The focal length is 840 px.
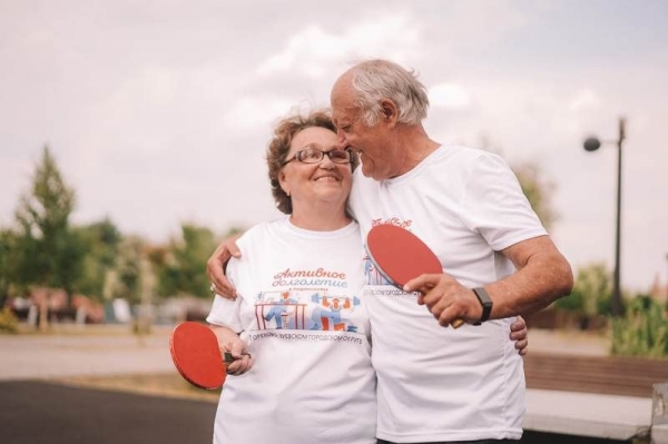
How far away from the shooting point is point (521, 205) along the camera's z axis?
247cm

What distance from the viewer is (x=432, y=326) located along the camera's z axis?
2.58m

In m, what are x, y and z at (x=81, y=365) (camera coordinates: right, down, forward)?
(-4.86, 2.77, 16.28)

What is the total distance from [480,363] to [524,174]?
2740cm

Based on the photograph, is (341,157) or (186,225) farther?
(186,225)

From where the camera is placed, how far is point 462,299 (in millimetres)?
2059

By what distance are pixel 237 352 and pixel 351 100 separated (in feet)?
3.37

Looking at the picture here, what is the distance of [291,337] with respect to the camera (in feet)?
10.1

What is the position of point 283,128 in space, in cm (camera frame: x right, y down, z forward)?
(-21, -38, 347)

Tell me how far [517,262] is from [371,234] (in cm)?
43

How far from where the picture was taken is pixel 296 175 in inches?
130

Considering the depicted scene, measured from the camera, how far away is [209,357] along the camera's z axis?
9.74 ft

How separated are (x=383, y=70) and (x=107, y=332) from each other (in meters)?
35.1

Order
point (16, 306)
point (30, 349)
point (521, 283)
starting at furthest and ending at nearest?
point (16, 306) → point (30, 349) → point (521, 283)

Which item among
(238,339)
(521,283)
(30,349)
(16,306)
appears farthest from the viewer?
(16,306)

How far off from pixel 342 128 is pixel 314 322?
0.71 m

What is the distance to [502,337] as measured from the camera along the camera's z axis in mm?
2629

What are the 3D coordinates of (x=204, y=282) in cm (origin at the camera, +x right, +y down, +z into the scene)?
(-742, 344, 4828)

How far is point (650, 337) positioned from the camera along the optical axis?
1109 cm

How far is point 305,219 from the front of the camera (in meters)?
3.32

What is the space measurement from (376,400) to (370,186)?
0.76 m

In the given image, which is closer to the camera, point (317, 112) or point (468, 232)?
point (468, 232)

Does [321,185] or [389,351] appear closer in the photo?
[389,351]
